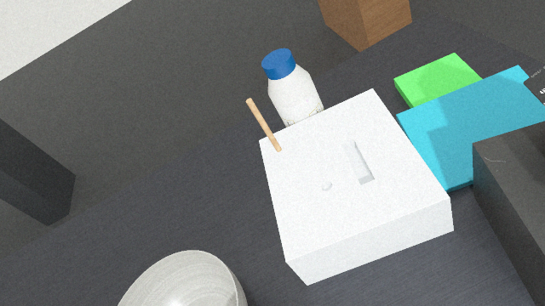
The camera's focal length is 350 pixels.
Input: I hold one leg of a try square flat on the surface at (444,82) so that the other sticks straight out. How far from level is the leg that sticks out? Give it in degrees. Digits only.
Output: 90
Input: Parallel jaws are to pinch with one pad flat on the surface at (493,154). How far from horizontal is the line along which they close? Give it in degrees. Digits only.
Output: 90
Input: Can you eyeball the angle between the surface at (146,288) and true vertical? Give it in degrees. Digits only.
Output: 9
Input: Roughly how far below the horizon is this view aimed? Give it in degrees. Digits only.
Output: 42
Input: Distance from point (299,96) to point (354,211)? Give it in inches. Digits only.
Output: 5
